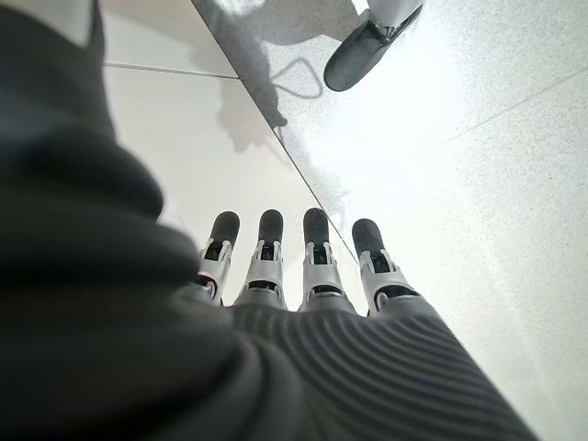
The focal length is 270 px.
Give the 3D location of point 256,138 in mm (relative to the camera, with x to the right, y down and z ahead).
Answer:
(-20, -117, 375)

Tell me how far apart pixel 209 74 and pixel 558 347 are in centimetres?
84.6

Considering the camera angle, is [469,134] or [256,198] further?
[469,134]

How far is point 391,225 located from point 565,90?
1.086 feet

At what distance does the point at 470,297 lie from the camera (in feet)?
1.839

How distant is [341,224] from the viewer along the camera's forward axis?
55.9 centimetres

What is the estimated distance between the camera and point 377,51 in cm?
41.7

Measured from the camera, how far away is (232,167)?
0.281 meters

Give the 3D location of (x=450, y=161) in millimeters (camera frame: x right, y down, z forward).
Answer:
(316, -109, 480)

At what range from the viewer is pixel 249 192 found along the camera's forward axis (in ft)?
0.939

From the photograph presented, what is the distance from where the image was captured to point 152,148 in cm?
19.2

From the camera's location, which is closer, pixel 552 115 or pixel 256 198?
pixel 256 198

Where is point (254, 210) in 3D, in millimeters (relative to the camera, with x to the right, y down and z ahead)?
(-17, -12, 278)

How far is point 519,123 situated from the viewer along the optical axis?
1.441ft

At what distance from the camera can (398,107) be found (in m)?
0.465

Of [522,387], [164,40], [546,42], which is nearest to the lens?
[164,40]

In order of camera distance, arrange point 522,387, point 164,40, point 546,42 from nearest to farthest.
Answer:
1. point 164,40
2. point 546,42
3. point 522,387

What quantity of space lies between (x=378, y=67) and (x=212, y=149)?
351 millimetres

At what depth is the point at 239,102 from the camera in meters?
0.380

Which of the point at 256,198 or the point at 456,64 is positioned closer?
the point at 256,198

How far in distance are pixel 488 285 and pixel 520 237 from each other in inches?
4.35

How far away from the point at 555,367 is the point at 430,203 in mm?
483

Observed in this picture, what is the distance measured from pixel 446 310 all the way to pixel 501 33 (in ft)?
1.655
